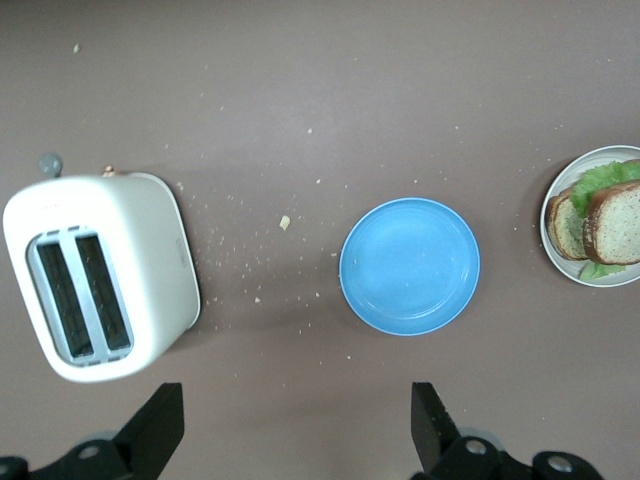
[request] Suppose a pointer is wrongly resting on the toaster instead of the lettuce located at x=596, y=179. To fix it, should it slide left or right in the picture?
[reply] right
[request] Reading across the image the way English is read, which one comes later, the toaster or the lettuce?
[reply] the lettuce
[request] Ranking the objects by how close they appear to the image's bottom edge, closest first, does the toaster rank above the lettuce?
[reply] yes
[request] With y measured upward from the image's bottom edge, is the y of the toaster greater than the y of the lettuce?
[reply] no
